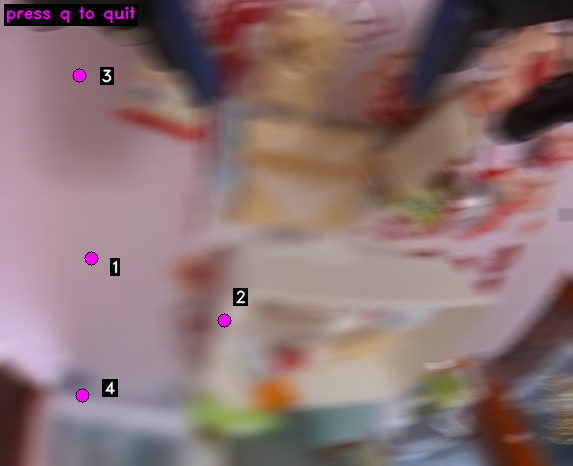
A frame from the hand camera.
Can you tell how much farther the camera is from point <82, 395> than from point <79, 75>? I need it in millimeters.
around 195mm

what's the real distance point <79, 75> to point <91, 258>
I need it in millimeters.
around 196mm

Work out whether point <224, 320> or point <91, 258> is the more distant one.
point <91, 258>

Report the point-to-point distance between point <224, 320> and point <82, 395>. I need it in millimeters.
around 359mm

